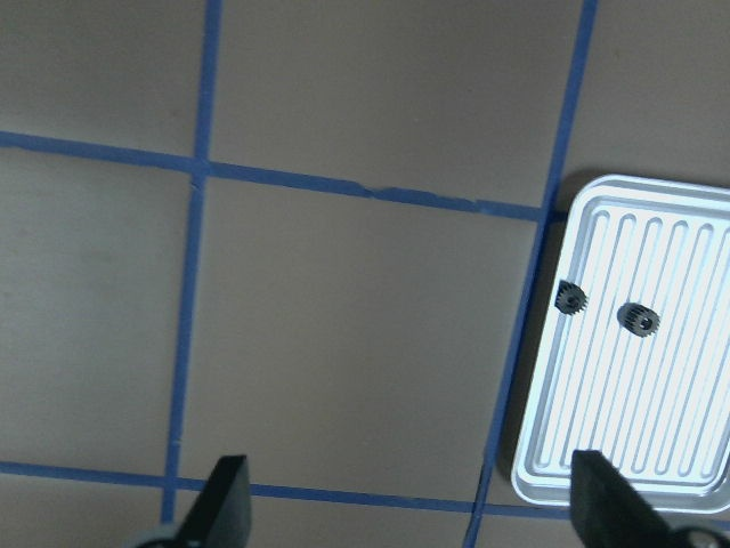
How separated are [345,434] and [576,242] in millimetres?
234

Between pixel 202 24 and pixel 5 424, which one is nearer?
pixel 202 24

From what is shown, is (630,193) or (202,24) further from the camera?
(630,193)

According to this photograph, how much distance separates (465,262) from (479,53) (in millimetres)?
148

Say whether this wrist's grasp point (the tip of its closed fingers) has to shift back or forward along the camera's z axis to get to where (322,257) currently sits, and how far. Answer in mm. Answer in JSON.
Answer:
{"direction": "forward", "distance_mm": 233}

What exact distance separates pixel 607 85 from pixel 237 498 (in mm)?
373

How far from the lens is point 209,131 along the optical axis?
14.45 inches

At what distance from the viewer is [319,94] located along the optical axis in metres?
0.37

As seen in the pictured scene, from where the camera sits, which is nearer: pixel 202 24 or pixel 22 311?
pixel 202 24

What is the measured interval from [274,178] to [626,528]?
12.38 inches

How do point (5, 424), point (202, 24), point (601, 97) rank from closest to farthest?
point (202, 24), point (601, 97), point (5, 424)

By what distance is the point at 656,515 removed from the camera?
11.2 centimetres

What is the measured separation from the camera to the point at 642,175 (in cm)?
39.5

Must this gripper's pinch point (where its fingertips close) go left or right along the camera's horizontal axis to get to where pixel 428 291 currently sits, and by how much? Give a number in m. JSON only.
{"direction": "right", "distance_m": 0.035}

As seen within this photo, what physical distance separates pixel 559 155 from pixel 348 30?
17.5 cm

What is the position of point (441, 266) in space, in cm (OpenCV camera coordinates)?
(5.6, -0.6, 40.2)

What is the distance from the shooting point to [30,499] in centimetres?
42.7

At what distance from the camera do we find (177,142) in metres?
0.37

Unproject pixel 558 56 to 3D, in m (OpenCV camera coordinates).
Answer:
(0.134, -0.153, 0.373)

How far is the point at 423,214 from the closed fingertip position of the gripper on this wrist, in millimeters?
254

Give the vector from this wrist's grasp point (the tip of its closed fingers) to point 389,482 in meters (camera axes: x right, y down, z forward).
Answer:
(0.007, 0.116, 0.282)

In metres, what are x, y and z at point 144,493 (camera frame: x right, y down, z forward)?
(-0.182, 0.179, 0.431)

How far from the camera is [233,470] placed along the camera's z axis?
0.14 metres

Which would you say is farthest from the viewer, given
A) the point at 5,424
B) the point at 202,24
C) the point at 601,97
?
the point at 5,424

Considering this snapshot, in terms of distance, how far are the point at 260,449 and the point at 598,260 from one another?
0.993 feet

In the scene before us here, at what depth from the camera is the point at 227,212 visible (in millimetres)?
380

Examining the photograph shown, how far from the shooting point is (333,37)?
0.36m
